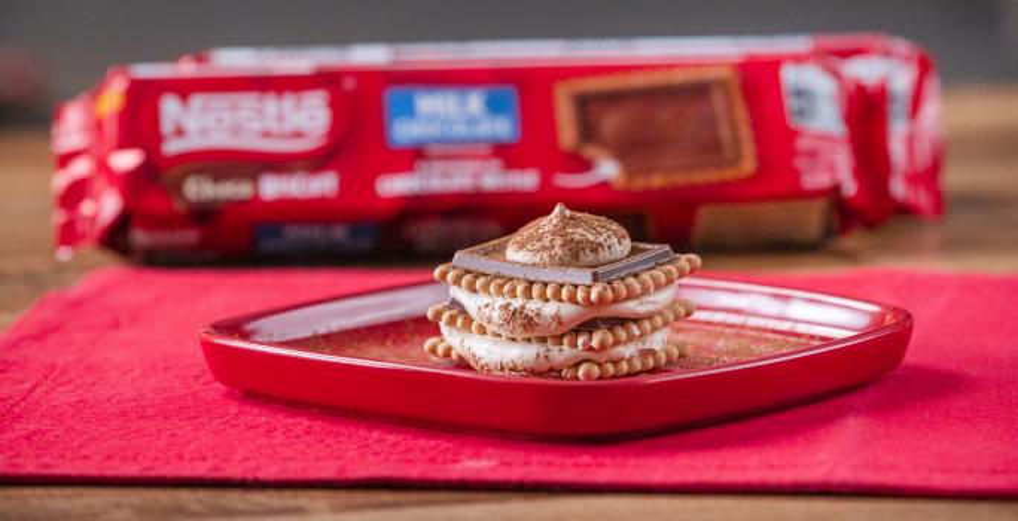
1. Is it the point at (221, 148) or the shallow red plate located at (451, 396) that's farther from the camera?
The point at (221, 148) is more distant.
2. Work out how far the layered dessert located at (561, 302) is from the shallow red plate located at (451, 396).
Straight line: 4.0 cm.
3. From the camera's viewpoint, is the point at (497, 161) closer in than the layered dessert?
no
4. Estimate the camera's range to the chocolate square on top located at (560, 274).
About 50.3 cm.
